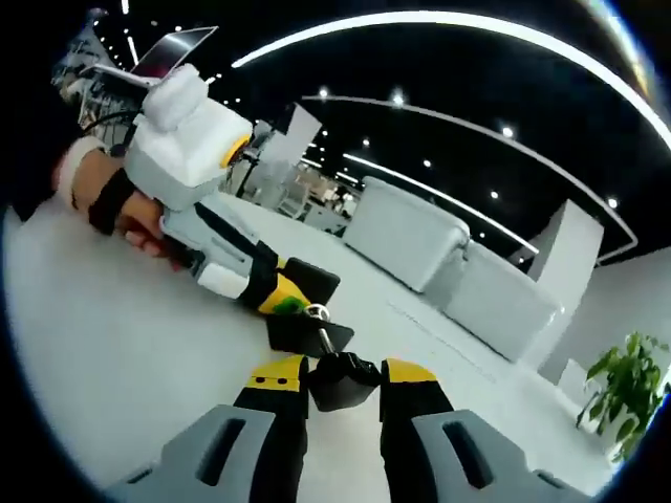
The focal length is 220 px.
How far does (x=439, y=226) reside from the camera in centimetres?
65.0

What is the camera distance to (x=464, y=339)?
1.583ft

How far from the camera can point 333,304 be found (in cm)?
26.6

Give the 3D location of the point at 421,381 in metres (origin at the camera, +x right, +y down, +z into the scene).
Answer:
(0.030, 0.052, 0.074)

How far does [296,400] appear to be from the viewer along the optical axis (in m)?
0.064

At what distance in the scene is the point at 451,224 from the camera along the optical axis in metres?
0.629

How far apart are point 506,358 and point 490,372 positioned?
12.56 inches

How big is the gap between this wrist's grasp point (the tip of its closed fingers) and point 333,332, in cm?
2.2

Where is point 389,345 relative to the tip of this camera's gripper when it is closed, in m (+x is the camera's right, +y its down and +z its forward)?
(0.039, 0.053, 0.109)

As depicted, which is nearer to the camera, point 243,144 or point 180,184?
point 180,184

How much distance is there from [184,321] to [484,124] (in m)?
3.272

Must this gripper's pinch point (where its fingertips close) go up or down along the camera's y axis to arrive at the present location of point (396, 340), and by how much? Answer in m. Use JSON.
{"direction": "down", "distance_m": 0.058}

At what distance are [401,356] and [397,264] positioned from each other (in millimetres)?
533

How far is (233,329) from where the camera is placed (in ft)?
0.411

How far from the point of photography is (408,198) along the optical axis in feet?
2.330

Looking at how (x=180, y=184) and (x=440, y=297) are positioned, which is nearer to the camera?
(x=180, y=184)

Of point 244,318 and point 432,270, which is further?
point 432,270

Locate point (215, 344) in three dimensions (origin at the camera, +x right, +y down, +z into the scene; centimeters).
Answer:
(-7.5, 5.3, 10.3)

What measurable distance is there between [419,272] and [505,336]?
0.365m

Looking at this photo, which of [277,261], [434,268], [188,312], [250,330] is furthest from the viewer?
[434,268]

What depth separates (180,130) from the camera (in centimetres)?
7.2

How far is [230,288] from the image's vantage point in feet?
0.389

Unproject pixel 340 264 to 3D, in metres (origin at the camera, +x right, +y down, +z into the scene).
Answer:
(-0.013, 0.028, 0.495)

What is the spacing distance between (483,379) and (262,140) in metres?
1.851

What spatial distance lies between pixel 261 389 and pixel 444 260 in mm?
720

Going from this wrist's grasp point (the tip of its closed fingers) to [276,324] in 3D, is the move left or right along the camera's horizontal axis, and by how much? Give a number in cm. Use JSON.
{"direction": "left", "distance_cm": 5.8}

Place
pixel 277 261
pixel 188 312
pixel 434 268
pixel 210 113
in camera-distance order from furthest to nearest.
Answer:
pixel 434 268 → pixel 277 261 → pixel 188 312 → pixel 210 113
